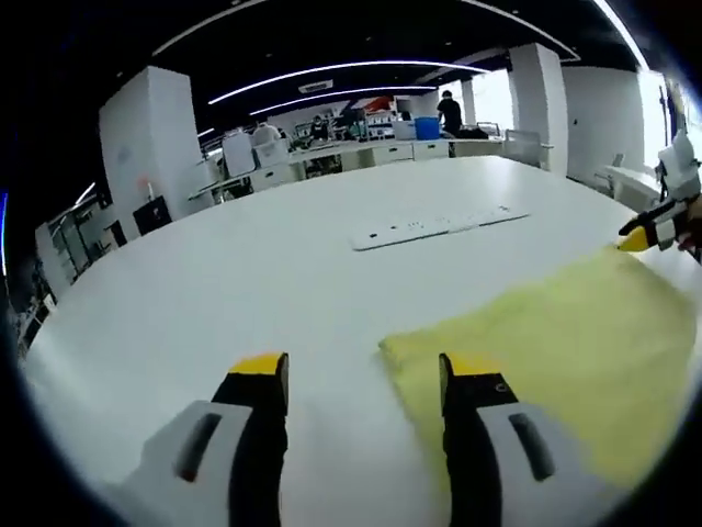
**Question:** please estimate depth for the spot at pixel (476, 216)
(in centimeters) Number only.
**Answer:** 32.3

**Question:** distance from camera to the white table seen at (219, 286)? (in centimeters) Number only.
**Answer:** 27.1

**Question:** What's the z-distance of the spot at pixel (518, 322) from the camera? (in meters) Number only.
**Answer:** 0.145

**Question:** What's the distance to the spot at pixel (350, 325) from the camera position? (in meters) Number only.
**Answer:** 0.186

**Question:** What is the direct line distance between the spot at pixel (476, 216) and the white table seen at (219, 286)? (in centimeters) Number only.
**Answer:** 38.7

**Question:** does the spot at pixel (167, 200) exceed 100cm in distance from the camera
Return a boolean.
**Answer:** True

